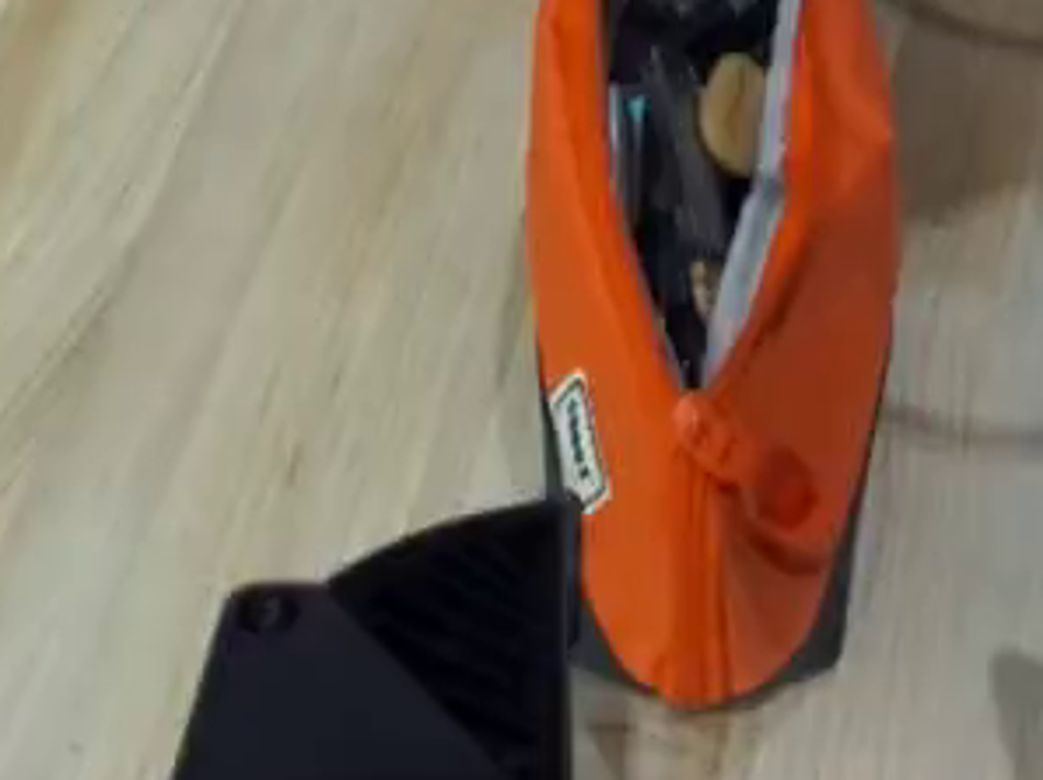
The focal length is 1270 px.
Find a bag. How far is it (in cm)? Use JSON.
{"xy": [659, 379], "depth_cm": 28.2}
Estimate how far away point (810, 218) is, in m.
0.299
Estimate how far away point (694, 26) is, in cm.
38.0
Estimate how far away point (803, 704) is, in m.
0.345
